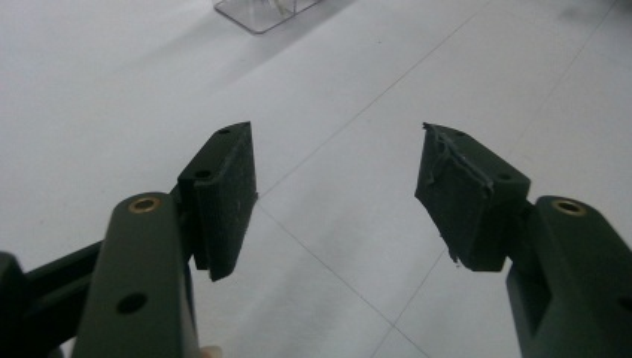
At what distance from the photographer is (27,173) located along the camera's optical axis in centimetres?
17.6

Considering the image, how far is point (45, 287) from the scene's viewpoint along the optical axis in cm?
6.7

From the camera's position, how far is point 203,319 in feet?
0.472

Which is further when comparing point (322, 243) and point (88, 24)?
point (88, 24)

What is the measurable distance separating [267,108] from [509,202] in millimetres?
168

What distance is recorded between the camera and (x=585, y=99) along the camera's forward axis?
0.246 meters

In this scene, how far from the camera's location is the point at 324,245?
16.7 centimetres

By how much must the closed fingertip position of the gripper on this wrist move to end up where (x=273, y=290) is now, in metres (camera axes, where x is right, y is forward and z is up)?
(-0.025, 0.046, -0.057)

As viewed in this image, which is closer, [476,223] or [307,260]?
[476,223]

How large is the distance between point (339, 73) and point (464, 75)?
0.323 ft

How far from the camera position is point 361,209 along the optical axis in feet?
0.591

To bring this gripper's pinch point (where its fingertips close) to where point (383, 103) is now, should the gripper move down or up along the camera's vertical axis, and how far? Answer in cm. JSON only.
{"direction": "up", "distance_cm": 4.8}

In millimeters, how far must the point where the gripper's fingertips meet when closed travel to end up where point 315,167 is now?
86

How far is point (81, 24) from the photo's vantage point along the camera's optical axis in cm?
25.0

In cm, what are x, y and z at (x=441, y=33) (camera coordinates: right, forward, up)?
(10.9, 27.8, 12.6)

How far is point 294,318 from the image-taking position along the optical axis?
0.483ft

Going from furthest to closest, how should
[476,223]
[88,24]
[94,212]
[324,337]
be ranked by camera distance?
[88,24] → [94,212] → [324,337] → [476,223]

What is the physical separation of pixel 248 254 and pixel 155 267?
4.11 inches

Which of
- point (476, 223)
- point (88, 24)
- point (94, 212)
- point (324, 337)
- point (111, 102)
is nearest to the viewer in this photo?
point (476, 223)

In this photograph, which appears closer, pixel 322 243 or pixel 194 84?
pixel 322 243

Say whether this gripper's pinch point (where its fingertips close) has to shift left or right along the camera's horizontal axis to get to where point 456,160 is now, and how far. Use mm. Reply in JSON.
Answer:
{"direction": "right", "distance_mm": 35}

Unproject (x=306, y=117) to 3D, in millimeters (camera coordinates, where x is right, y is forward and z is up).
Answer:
(-7, 215, 41)

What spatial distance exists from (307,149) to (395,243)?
0.250 feet

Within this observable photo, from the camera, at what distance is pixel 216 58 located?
240 mm

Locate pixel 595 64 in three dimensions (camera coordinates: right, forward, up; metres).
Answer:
(0.236, 0.271, 0.096)

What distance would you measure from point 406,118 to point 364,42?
0.085 metres
